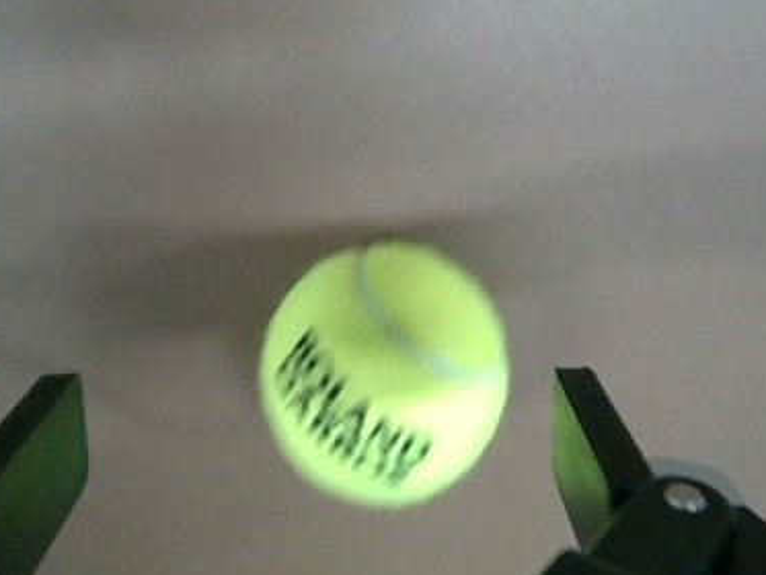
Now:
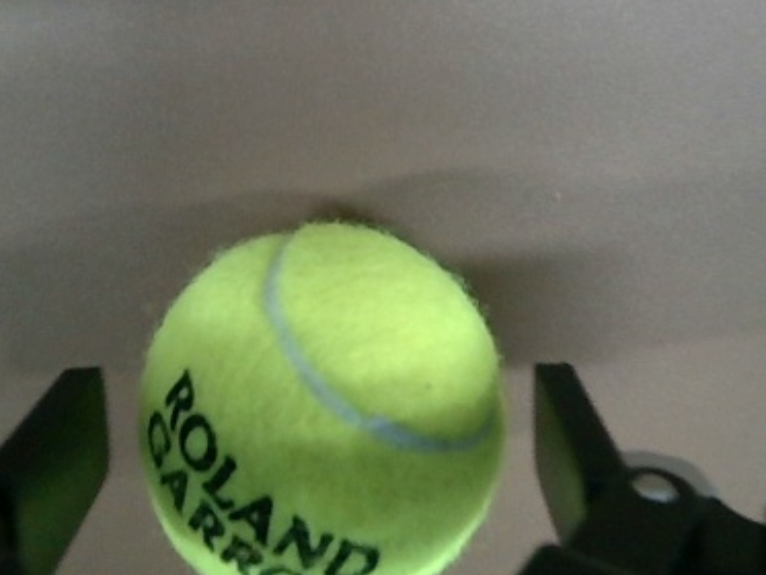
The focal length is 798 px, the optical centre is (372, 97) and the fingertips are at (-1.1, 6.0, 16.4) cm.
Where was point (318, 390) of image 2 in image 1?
[396, 338]
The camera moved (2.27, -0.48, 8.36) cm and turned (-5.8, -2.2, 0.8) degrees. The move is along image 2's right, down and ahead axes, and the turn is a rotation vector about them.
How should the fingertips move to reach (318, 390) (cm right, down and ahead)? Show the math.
Same point in image 1: (396, 338)
Lens distortion: small
Corrected for the turn = (396, 338) rotated by (5.8, 2.2, -0.8) degrees = (429, 252)
Disparity in y = 252 - 390 = -138 px
Pixels from centre = 252 - 97 = 155 px
Depth = (focal length × move down - pixels from centre × move ahead) / disparity = (798 × (-0.48) - 155 × 8.36) / (-138) = (-383.04 - 1295.8) / (-138) = -1678.84 / (-138) = 12.2 cm
Right of the camera = (x - centre x) × depth / focal length = (318 - 372) × 12.2 / 798 = -0.8 cm
Down from the camera = (y - centre y) × depth / focal length = (390 - 97) × 12.2 / 798 = 4.5 cm
From the fingertips = (right, down, depth) - fingertips = (-0.8, 4.5, 12.2) - (-1.1, 6.0, 16.4) = (0.3, -1.5, -4.2) cm
Is that point where the fingertips would close? no
